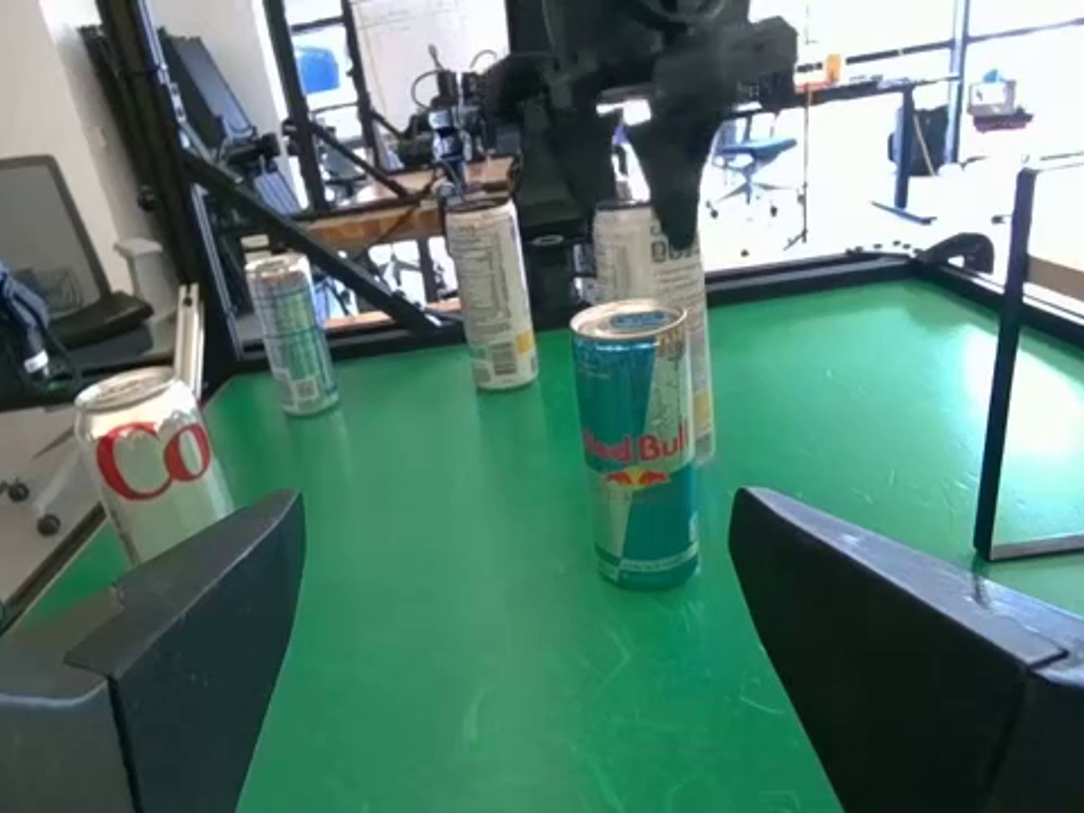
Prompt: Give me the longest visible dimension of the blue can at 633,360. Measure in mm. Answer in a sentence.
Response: The longest measurement of the blue can at 633,360 is around 142 mm.

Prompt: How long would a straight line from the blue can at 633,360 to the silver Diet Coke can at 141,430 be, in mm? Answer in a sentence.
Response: The blue can at 633,360 and the silver Diet Coke can at 141,430 sit about 248 mm from each other.

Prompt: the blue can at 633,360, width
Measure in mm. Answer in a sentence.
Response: In reality, the blue can at 633,360 is 48 mm wide.

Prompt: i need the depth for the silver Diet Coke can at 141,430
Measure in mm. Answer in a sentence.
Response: The image puts the silver Diet Coke can at 141,430 at a depth of 375 mm.

